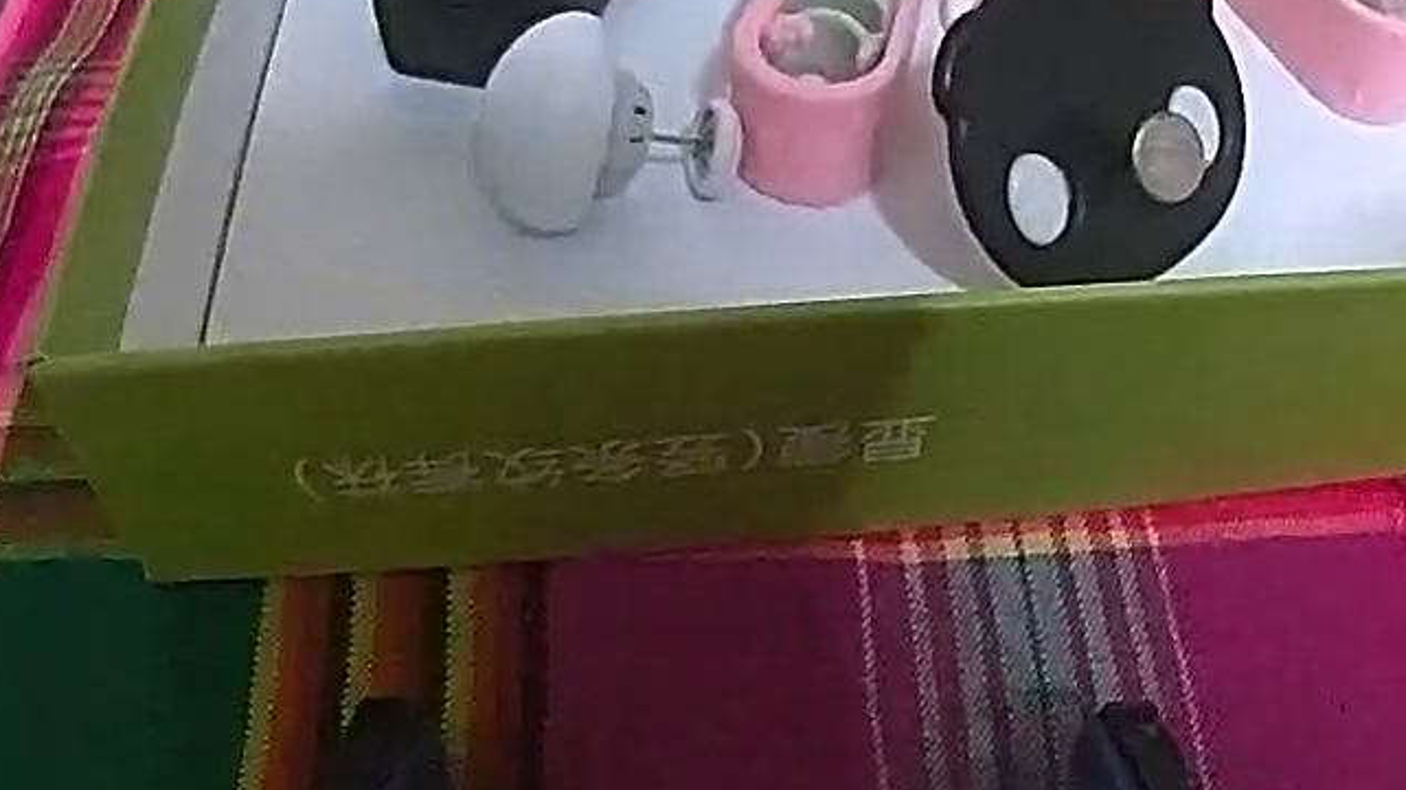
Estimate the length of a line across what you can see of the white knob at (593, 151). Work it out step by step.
Real size ≈ 2.2 cm
Endpoints: (537, 234), (641, 82)
Apparent size = √((641 - 537)² + (234 - 82)²) = 184 px
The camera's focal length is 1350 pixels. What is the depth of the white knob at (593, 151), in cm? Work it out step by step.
Distance from the camera = focal length × real size / apparent size = 1350 × 2.2 / 184 = 16.1 cm
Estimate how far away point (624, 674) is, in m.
0.130
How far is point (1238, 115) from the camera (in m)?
0.154
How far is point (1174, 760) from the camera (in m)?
0.102
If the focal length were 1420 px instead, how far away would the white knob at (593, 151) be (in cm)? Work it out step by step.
Distance from the camera = focal length × real size / apparent size = 1420 × 2.2 / 184 = 17.0 cm
